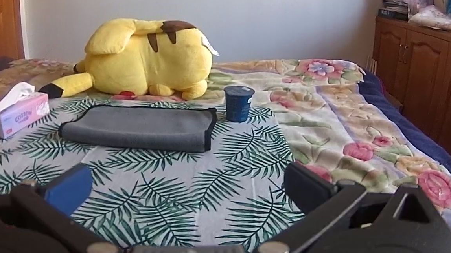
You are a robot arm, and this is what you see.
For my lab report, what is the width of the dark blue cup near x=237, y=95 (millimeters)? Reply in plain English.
The width across the dark blue cup near x=237, y=95 works out to 53 millimeters.
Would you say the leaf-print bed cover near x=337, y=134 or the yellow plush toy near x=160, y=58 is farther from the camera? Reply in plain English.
Of the two, the leaf-print bed cover near x=337, y=134 and the yellow plush toy near x=160, y=58, the farther is the yellow plush toy.
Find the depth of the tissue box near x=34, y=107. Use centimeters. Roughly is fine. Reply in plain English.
From where the picture was taken, the tissue box near x=34, y=107 is about 60 centimeters away.
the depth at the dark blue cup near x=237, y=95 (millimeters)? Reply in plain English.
Along the camera's viewing axis, the dark blue cup near x=237, y=95 is 615 millimeters out.
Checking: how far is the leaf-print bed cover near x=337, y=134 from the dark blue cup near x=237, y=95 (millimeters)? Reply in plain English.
As the crow flies, the leaf-print bed cover near x=337, y=134 to the dark blue cup near x=237, y=95 is 259 millimeters.
